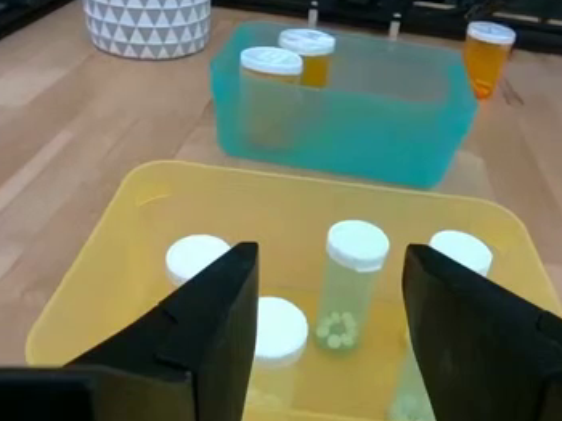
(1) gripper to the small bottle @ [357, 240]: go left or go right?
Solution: right
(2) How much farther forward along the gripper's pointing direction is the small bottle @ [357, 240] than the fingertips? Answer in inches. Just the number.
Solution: 4.2
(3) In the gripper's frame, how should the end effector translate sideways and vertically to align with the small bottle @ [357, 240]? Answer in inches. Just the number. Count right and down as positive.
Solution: [0.8, 1.8]
